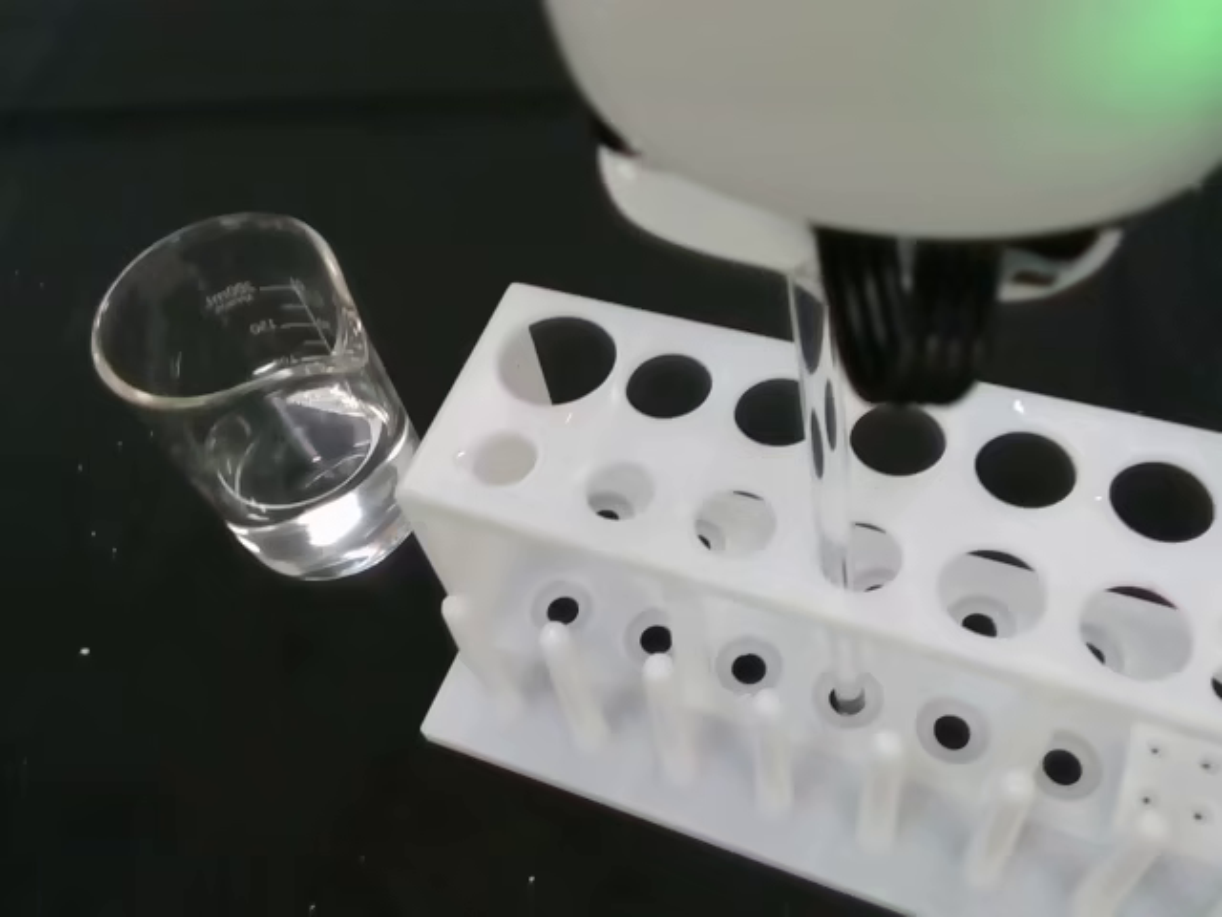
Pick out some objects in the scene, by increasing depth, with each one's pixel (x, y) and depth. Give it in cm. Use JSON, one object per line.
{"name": "white test tube rack", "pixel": [963, 660], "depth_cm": 24.6}
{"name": "clear glass beaker", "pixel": [241, 341], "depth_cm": 36.5}

